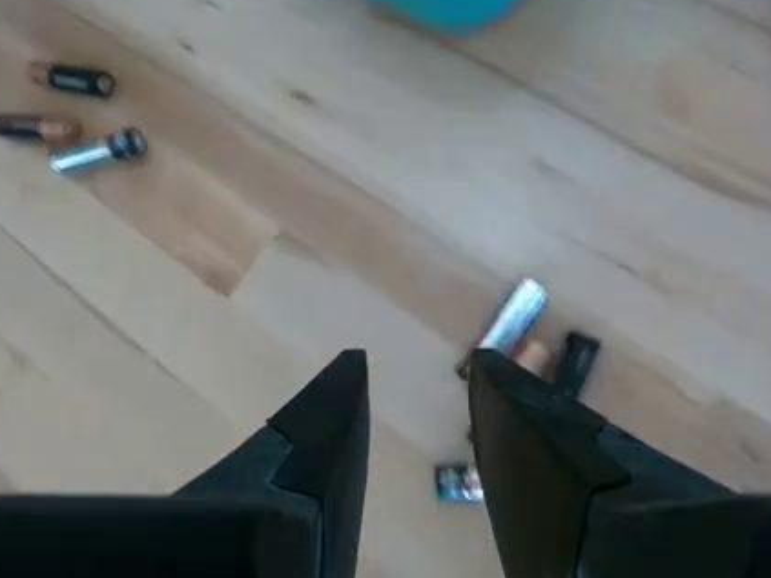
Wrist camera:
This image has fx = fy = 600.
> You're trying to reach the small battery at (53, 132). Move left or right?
left
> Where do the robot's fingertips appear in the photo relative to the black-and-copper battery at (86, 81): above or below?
In the photo, the robot's fingertips are below the black-and-copper battery at (86, 81).
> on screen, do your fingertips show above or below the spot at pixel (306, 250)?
In the image, the fingertips are below the spot at pixel (306, 250).
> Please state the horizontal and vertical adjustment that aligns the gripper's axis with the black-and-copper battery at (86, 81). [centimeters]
The in-plane displacement from the gripper axis to the black-and-copper battery at (86, 81) amounts to 15.5 centimeters to the left and 4.3 centimeters up.
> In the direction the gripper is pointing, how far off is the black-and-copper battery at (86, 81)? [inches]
About 9.2 inches along the axis.
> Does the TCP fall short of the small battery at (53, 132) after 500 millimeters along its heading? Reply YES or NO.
NO
